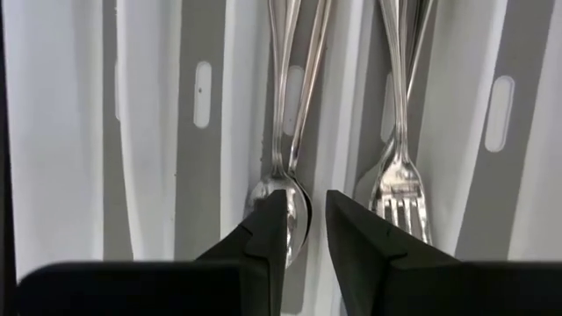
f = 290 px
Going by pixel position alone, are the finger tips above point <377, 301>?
Yes
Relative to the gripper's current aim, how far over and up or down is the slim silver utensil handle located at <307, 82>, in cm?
0.6 cm right / 3.8 cm up
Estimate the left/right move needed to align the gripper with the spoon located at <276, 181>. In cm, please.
1.3 cm left
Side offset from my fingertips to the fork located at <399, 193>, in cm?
5.4 cm right
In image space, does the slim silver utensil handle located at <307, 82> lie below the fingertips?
No
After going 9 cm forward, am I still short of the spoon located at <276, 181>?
No
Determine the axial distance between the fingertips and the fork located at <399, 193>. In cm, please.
Around 4.1 cm
